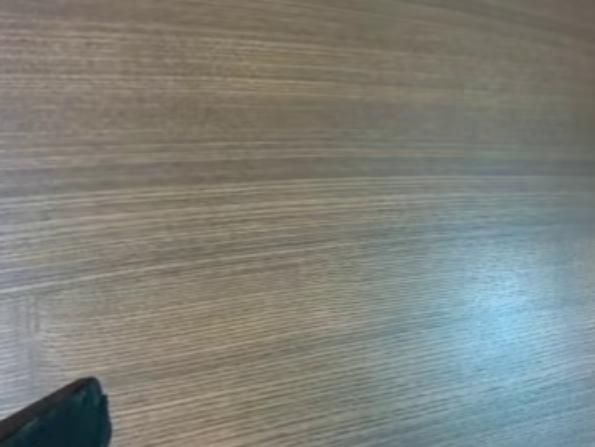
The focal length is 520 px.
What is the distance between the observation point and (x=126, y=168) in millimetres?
291

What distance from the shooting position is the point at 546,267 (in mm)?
358

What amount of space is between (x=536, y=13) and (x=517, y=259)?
21.5 centimetres

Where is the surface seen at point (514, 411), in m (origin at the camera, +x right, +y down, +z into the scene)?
(0.143, 0.124, 0.325)

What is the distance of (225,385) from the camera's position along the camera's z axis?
28.0cm

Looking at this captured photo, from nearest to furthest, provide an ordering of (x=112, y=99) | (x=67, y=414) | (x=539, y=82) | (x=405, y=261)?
(x=67, y=414), (x=112, y=99), (x=405, y=261), (x=539, y=82)

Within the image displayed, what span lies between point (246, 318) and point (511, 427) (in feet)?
0.616

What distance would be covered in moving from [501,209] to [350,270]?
0.419 ft

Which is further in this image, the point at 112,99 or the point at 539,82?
the point at 539,82

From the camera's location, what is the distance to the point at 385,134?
1.121 ft

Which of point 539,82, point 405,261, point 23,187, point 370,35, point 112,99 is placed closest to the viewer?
point 23,187

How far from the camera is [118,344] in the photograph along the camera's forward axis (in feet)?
0.888

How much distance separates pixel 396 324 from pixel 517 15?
27.7 centimetres

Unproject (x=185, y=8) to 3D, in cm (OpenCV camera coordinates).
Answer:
(-6.6, -12.9, 32.0)

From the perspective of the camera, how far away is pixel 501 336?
335mm

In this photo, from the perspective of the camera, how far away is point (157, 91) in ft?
0.997

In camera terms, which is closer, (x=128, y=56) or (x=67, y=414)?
(x=67, y=414)

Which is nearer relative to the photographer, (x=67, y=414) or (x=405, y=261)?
(x=67, y=414)

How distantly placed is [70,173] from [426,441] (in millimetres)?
250

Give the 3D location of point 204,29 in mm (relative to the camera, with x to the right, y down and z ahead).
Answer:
(-55, -117, 320)

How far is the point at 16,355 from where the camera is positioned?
25.8 cm

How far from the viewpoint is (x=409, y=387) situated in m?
0.308

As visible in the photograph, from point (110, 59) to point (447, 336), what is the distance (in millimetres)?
258
